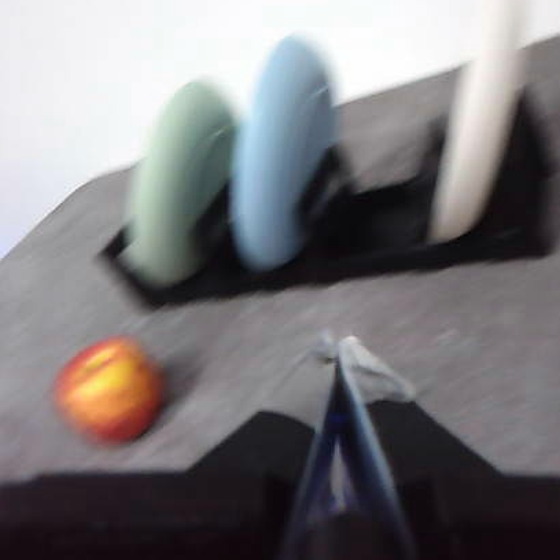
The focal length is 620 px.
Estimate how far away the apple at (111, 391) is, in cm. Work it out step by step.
True span ≈ 7.6 cm
Opposite edges: (76, 356), (147, 426)
Span in the image = sqrt((147 - 76)^2 + (426 - 356)^2) = 100 px
Depth = focal length * true span / span in the image = 620 * 7.6 / 100 = 47.1 cm
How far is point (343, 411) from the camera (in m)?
0.110
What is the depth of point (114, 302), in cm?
67.0
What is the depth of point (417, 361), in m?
0.406
